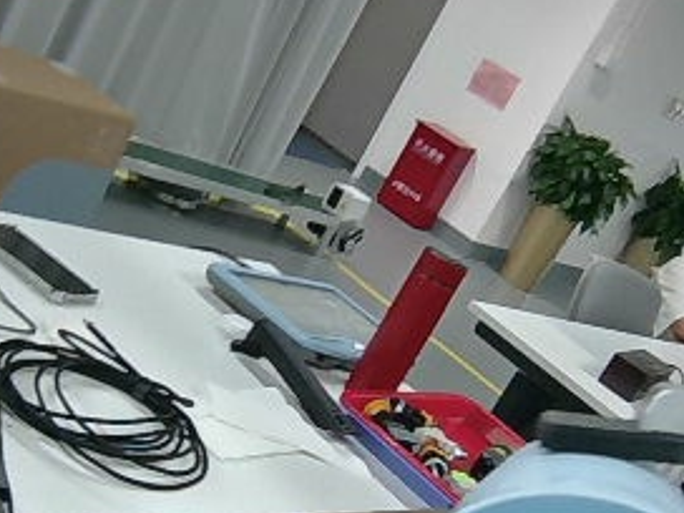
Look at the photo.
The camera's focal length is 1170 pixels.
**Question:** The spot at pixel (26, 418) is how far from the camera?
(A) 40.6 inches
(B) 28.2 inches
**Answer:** A

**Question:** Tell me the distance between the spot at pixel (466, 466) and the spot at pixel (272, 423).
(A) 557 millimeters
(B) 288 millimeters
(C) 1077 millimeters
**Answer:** B

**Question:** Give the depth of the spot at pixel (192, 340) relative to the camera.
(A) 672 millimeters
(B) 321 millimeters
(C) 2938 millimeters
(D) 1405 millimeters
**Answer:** D

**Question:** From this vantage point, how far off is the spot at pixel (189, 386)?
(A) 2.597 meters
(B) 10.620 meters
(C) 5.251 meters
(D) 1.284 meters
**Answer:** D

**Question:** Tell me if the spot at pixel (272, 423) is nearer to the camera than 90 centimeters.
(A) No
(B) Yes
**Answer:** A

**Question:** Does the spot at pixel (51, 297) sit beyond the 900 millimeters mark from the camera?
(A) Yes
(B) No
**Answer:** A

